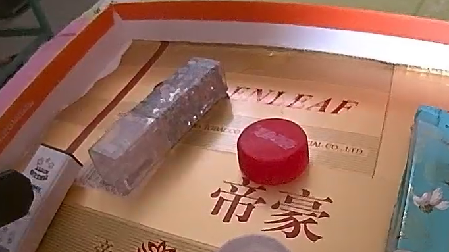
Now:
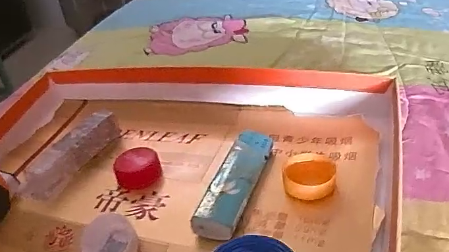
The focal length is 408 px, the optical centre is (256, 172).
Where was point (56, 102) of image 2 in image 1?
[123, 44]
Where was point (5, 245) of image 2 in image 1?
out of view
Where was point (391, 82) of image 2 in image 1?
out of view
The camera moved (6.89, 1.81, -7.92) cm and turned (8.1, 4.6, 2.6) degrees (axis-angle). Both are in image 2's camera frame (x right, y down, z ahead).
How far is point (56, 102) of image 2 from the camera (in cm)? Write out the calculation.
Match in image 1: (123, 44)
Lens distortion: too large to triangulate
Depth by eye ~ 34.4 cm
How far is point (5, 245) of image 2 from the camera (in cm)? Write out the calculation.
Match in image 1: out of view, so can't triangulate
Depth by eye ~ 22.1 cm
